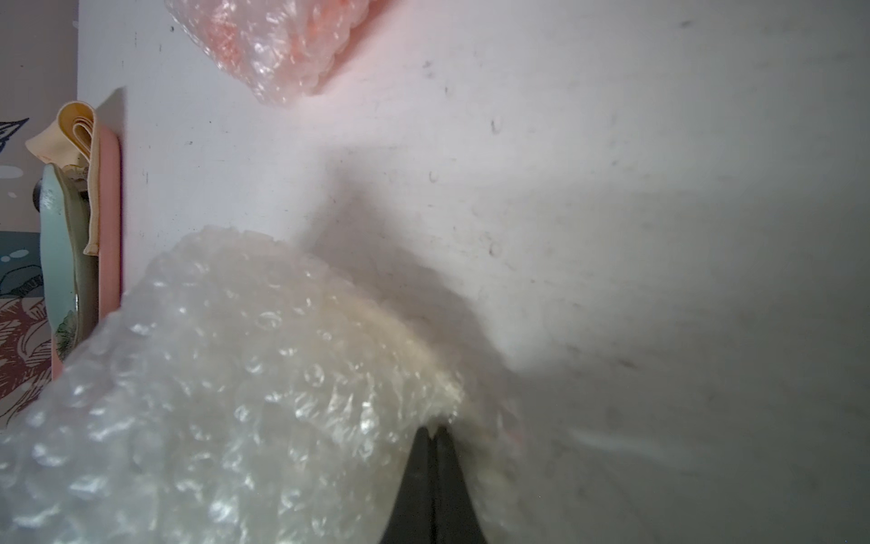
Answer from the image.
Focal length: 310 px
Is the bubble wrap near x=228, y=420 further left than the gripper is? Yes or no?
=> yes
